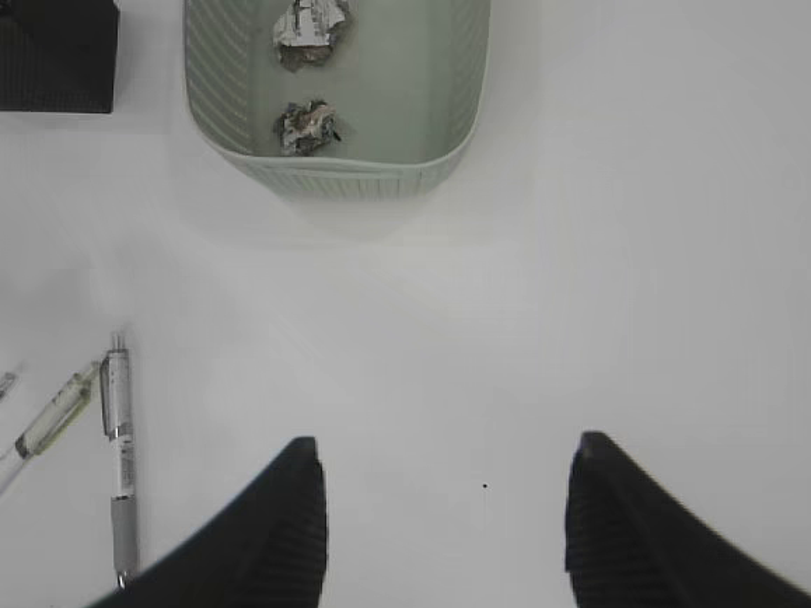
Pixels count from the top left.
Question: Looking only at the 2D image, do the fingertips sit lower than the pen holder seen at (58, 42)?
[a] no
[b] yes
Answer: b

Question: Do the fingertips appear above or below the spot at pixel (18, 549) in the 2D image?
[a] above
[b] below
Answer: a

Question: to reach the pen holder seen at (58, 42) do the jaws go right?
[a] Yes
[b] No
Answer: b

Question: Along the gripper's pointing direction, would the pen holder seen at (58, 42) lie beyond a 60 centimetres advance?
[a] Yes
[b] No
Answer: b

